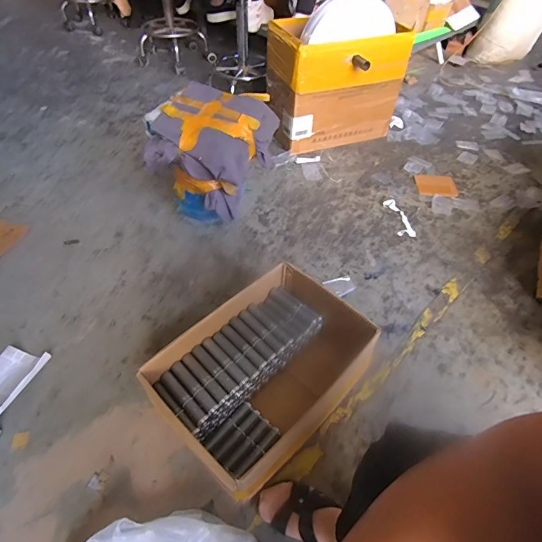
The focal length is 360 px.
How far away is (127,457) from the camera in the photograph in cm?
70.0

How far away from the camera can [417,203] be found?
1236mm

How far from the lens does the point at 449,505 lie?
0.729ft

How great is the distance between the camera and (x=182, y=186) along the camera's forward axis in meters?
1.040

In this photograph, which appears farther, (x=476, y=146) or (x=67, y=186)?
(x=476, y=146)

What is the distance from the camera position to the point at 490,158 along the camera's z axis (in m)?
1.439

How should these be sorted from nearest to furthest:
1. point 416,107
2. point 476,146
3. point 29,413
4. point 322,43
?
point 29,413 < point 322,43 < point 476,146 < point 416,107

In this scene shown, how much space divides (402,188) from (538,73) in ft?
5.025

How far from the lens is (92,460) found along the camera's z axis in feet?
2.271

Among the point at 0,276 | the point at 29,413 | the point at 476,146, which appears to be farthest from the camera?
the point at 476,146

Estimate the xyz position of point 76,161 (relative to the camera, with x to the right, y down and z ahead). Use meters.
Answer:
(-0.729, -0.412, 1.351)

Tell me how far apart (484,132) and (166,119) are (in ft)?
4.601

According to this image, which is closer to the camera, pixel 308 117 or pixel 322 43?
pixel 322 43

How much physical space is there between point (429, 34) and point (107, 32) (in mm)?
1808

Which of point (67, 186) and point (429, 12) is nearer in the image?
point (67, 186)

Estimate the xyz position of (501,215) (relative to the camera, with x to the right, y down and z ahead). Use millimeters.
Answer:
(783, -188, 1223)

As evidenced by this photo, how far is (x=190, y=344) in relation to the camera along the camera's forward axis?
754 mm

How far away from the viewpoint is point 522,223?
3.968ft

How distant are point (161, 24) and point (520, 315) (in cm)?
202.8

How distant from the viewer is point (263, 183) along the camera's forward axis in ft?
4.216

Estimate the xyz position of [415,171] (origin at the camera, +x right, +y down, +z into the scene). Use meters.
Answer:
(0.545, -0.373, 1.354)

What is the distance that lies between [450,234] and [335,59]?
2.293ft

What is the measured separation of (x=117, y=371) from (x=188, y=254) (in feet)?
1.254
